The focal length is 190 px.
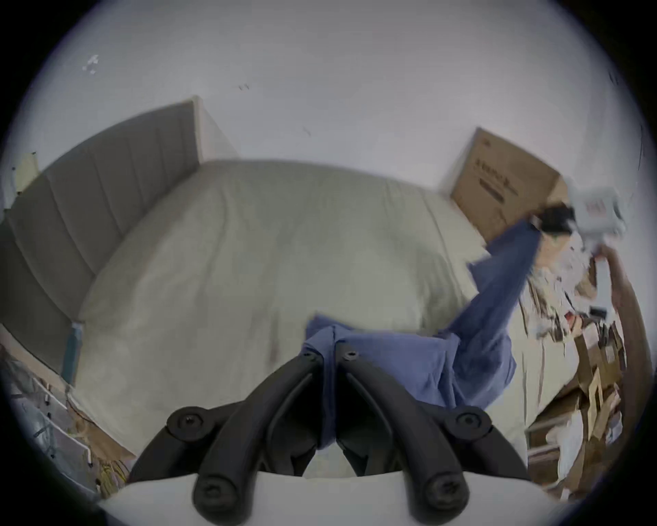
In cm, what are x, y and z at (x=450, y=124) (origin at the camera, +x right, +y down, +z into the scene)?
(65.6, -75.4, 73.9)

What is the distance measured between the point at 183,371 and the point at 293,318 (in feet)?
0.732

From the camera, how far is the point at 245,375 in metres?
0.257

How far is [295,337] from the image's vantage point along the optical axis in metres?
0.319

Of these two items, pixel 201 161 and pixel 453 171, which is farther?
pixel 453 171

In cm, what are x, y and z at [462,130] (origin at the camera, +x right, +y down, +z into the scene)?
(74.7, -74.8, 75.0)

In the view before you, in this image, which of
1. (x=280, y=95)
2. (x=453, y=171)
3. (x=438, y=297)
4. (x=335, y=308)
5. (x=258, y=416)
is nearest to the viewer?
(x=258, y=416)

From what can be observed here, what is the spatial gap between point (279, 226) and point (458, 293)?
53.2 centimetres

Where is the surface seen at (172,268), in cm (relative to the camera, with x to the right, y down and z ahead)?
(-36.3, 1.1, 35.8)

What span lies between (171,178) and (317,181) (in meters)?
0.642

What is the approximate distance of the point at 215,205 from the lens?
1.788 ft

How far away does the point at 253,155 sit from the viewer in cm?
86.3

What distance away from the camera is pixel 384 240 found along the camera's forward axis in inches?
21.88

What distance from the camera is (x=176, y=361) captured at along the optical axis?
0.236 m

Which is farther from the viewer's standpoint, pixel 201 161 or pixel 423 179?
pixel 423 179

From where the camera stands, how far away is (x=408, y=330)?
0.362 metres

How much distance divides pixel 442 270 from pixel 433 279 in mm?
69

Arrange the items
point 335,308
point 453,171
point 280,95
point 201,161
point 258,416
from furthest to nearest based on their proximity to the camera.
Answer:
1. point 453,171
2. point 201,161
3. point 280,95
4. point 335,308
5. point 258,416

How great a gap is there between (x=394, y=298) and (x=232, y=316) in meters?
0.336

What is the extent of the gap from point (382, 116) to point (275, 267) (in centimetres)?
88.4

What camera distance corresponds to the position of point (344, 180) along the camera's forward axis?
0.826 metres

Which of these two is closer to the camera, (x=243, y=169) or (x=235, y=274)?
(x=235, y=274)

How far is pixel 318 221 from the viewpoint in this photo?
562 millimetres
